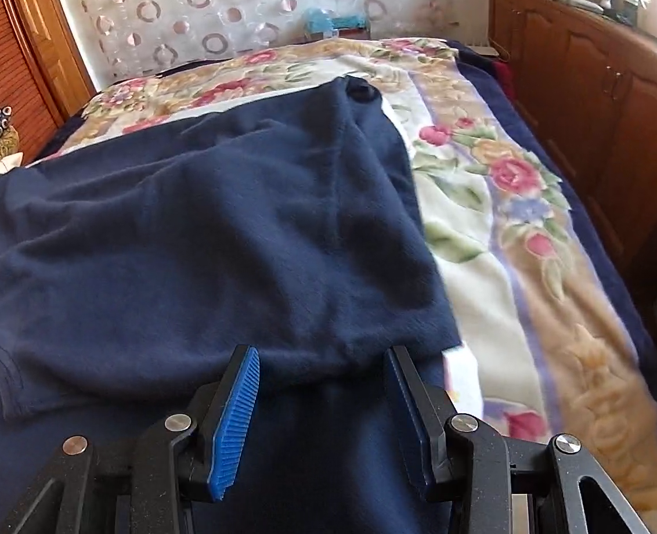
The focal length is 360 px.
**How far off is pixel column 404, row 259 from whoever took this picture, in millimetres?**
Roughly 157 millimetres

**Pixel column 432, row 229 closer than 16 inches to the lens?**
No

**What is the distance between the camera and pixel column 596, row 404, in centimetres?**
Roughly 32.0 centimetres

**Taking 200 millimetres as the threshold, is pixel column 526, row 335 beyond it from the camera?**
Yes

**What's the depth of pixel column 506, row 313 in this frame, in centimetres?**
Roughly 41.7 centimetres

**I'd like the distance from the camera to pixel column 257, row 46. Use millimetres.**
Roughly 1698 millimetres

